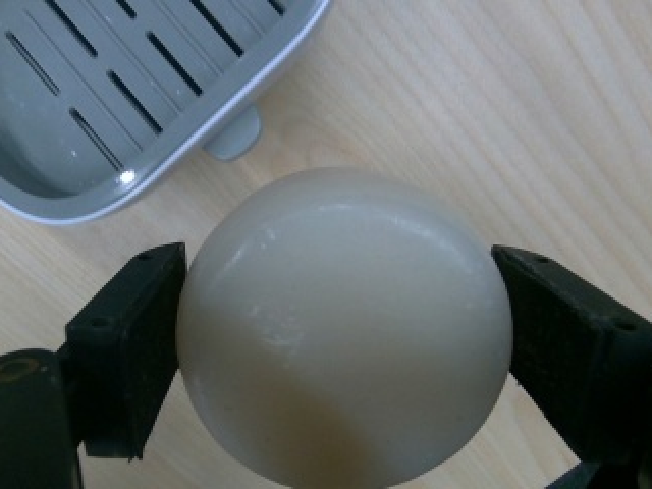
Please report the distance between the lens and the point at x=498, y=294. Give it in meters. About 0.081 meters.
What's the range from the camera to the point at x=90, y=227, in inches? About 6.8 inches.
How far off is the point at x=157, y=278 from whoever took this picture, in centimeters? About 7.9 centimeters.
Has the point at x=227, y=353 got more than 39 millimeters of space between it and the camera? Yes.
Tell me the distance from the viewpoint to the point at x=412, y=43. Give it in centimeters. About 17.1 centimeters.
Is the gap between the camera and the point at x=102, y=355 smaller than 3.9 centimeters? No.
